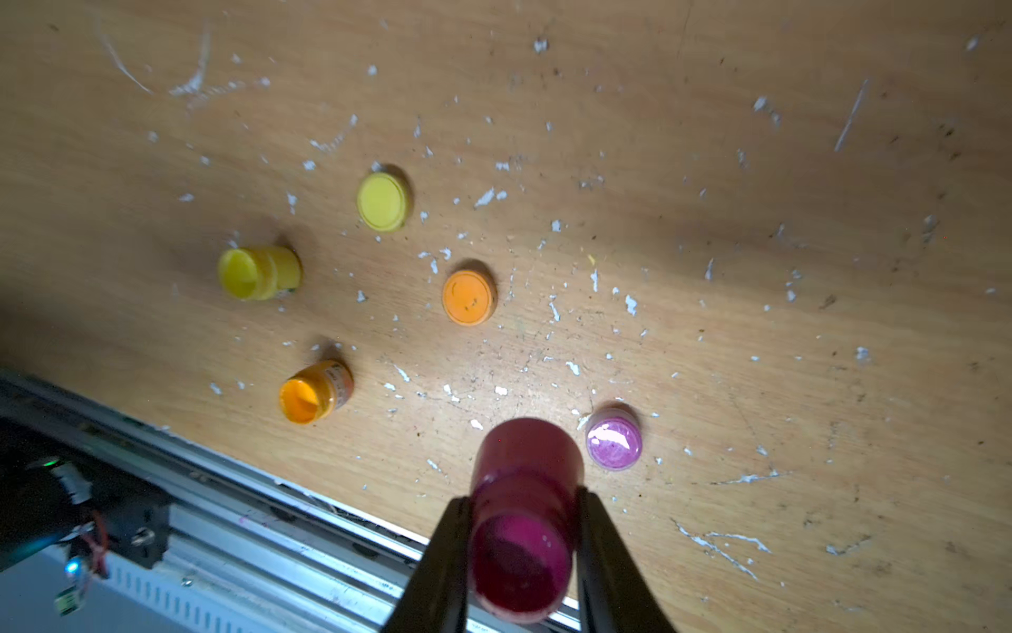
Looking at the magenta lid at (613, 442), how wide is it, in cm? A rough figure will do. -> approx. 3 centimeters
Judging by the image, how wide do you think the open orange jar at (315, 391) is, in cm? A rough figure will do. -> approx. 3 centimeters
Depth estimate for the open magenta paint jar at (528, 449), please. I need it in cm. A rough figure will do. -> approx. 9 centimeters
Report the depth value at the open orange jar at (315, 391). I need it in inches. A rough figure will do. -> approx. 9 inches
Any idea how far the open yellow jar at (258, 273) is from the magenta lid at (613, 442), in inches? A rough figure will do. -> approx. 9 inches
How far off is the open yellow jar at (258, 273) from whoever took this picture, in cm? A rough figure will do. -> approx. 22 centimeters
